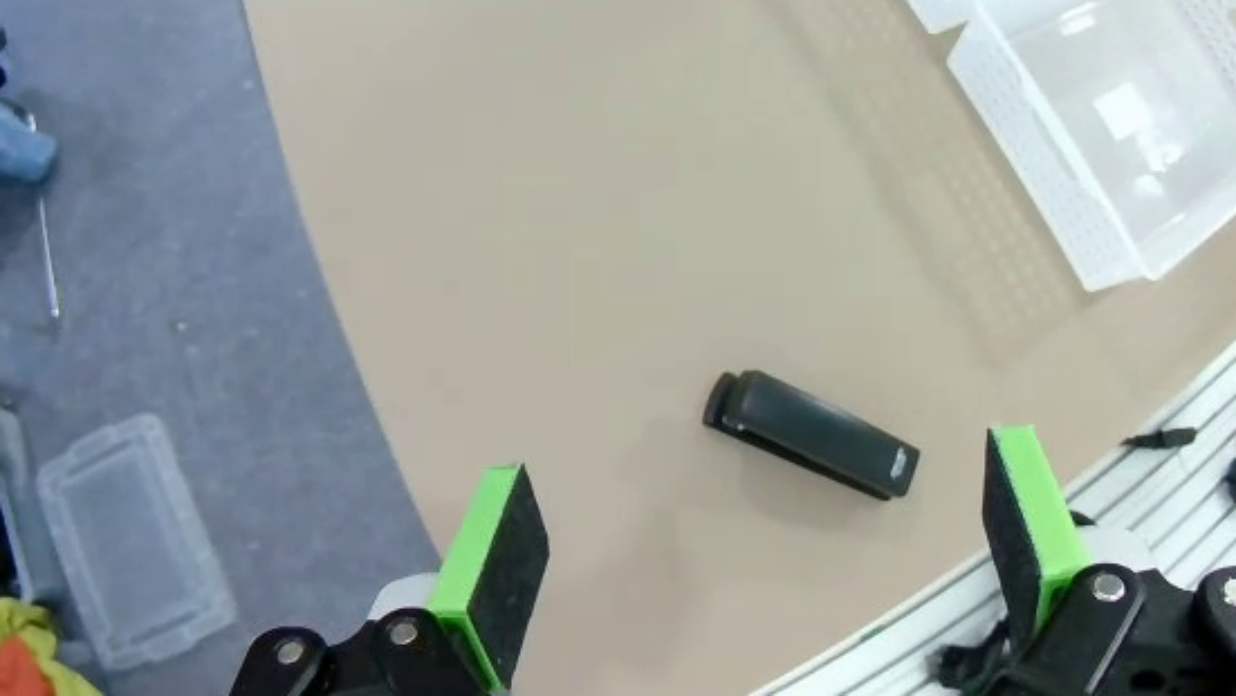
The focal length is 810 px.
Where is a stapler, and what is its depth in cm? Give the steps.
Location: (813, 436)
Edges: (711, 389), (911, 475)
Size in pixels = √((911 − 711)² + (475 − 389)²) = 218 px
Actual size ≈ 12.2 cm
Distance from the camera = focal length × actual size / size in pixels = 810 × 12.2 / 218 = 45.3 cm
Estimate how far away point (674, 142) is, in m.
0.505
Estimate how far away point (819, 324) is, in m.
0.481
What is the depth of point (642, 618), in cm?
41.3
